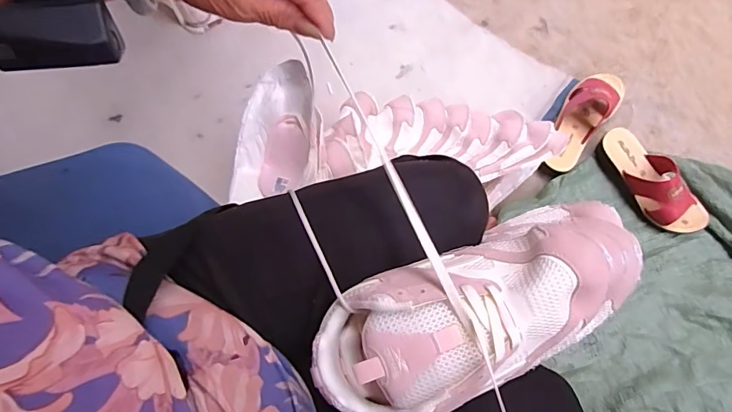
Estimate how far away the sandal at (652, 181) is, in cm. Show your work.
Edges: (612, 129), (694, 233)
Real span ≈ 23.7 cm
Span in the image = √((694 − 612)² + (233 − 129)²) = 132 px
Focal length ≈ 460 px
Depth = focal length × real span ÷ span in the image = 460 × 23.7 ÷ 132 = 82.6 cm
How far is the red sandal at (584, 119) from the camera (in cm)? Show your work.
Edges: (618, 76), (547, 172)
Real span ≈ 21.9 cm
Span in the image = √((618 − 547)² + (172 − 76)²) = 119 px
Depth = focal length × real span ÷ span in the image = 460 × 21.9 ÷ 119 = 84.7 cm
